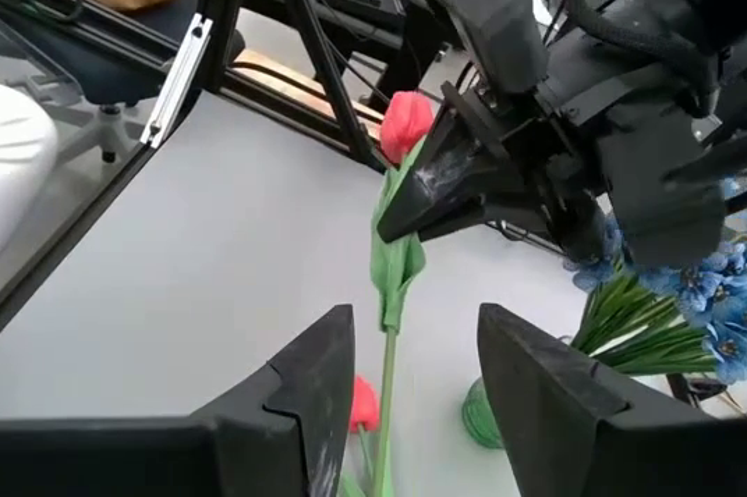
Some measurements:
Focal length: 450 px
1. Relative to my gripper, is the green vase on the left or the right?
right
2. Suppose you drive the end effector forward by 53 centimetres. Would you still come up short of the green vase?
Nope.
